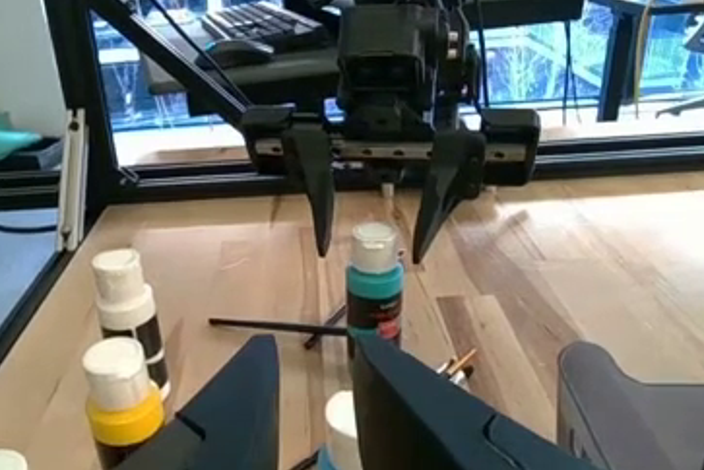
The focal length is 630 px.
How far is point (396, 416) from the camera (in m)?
0.079
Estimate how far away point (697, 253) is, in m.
0.507
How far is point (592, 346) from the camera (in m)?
0.283
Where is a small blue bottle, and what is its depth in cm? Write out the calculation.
Location: (375, 270)
Opposite edges: (348, 283), (402, 283)
Apparent size = 402 − 348 = 54 px
Real size ≈ 3.2 cm
Depth = focal length × real size / apparent size = 630 × 3.2 / 54 = 37.3 cm
